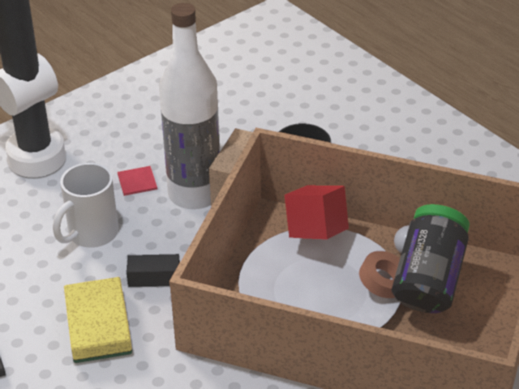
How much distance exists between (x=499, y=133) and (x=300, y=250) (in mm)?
1809

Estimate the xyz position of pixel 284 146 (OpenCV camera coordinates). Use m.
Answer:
(0.033, -0.064, 1.619)

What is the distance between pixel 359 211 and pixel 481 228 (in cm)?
16.5

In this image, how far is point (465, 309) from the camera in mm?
1536

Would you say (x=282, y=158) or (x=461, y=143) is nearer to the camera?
(x=282, y=158)

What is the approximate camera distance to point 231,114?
184.1 centimetres

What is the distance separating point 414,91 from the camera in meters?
1.877

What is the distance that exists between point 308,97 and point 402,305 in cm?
44.9

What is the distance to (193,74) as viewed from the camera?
1.551 meters

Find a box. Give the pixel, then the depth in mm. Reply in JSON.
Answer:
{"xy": [151, 269], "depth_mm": 1560}

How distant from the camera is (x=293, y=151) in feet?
5.314

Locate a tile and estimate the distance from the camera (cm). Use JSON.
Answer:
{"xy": [137, 181], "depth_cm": 172.4}

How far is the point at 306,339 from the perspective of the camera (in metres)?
1.400

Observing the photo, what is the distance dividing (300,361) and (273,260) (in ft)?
0.643

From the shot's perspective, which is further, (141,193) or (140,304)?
(141,193)

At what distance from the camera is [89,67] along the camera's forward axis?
3546mm

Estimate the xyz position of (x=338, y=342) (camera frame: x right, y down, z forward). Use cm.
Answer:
(8.9, 16.7, 138.5)

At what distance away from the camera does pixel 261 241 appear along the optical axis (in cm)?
163.1

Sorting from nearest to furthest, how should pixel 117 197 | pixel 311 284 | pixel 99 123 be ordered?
pixel 311 284, pixel 117 197, pixel 99 123
